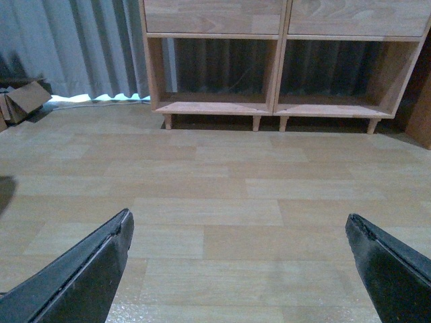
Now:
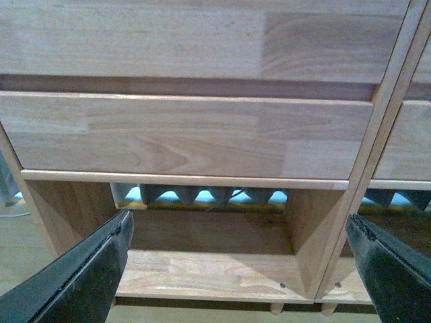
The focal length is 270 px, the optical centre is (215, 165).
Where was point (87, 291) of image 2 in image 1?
on the gripper
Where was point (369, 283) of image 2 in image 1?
on the gripper
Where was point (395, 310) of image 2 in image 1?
on the gripper
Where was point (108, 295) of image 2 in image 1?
on the gripper
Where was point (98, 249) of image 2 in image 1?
on the gripper
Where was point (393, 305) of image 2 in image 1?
on the gripper
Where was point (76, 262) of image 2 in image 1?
on the gripper
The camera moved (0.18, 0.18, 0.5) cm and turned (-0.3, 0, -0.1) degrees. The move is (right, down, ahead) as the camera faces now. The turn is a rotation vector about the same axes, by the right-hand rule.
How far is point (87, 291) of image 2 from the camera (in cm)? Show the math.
In image 1: it moves with the camera, so can't triangulate
Depth by eye ≈ 7.3 cm
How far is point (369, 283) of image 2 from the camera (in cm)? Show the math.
In image 1: it moves with the camera, so can't triangulate
Depth by eye ≈ 8.8 cm
